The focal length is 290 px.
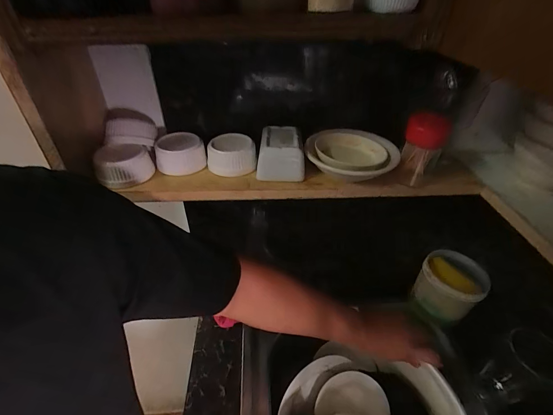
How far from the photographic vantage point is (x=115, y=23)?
252mm

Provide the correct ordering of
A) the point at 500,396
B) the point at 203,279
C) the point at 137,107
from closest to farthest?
1. the point at 203,279
2. the point at 137,107
3. the point at 500,396

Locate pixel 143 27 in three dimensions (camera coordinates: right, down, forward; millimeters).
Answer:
(-117, -158, 253)

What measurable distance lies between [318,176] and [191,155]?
0.563ft

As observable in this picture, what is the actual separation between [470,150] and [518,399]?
40.5 centimetres

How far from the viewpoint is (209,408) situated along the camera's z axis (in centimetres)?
48.1

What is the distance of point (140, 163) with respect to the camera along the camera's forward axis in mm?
364

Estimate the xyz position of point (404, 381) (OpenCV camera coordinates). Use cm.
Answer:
(24.6, 33.4, 55.4)

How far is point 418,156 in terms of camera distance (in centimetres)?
35.8

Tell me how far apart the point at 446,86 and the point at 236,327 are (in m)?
0.532

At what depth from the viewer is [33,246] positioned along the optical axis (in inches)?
9.26

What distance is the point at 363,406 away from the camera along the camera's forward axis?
0.535 metres

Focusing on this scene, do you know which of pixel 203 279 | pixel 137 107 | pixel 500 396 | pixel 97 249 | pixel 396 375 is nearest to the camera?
pixel 97 249

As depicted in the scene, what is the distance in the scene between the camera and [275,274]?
0.395 m

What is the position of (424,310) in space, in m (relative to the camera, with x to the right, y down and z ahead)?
(0.299, 0.208, 0.582)

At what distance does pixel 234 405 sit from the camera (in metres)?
0.486

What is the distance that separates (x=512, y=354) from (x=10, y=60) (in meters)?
0.751

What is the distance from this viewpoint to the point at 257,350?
577mm

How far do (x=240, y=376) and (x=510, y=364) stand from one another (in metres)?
0.453

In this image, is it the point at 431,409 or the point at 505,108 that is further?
the point at 431,409

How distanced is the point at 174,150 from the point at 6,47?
173mm

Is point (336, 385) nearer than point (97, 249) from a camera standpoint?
No

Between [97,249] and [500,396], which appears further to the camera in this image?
[500,396]
